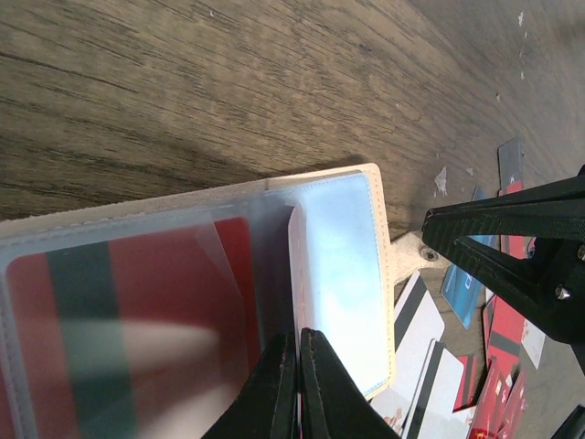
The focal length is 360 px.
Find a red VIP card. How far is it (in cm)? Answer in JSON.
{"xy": [466, 392], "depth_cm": 24.7}
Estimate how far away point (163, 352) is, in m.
0.098
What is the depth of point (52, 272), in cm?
8.1
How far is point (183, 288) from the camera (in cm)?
10.1
